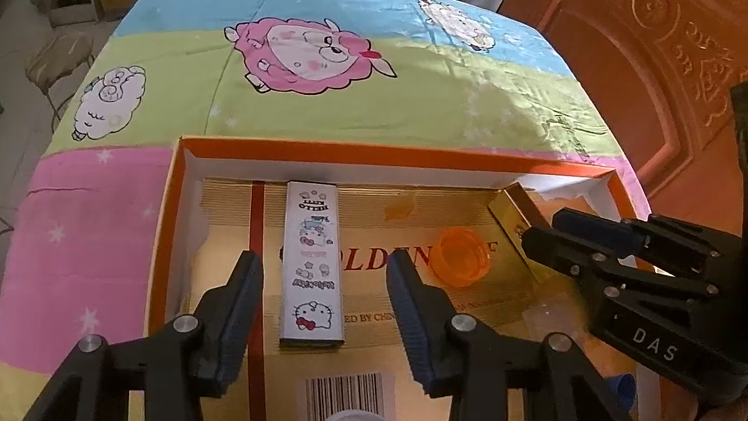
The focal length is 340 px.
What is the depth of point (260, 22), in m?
0.265
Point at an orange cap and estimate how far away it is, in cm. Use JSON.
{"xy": [462, 254], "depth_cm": 15.6}
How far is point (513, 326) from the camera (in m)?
0.140
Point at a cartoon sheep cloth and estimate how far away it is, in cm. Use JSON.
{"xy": [286, 55], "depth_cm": 24.1}
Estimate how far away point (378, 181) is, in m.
0.176
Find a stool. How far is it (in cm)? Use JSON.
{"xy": [59, 58], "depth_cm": 72.0}
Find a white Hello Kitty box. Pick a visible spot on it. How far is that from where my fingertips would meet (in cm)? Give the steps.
Where the fingertips would meet: pixel (326, 260), depth ~ 13.1 cm
White Hello Kitty box: pixel (310, 252), depth ~ 13.7 cm
Ahead = object depth - fingertip depth = 13.7 - 13.1 = 0.6 cm
Right of the fingertips ~ -0.7 cm
Down from the fingertips ~ -0.1 cm
Total distance = sqrt(ahead**2 + right**2 + down**2) = sqrt(0.6**2 + (-0.7)**2 + (-0.1)**2) = 0.9 cm
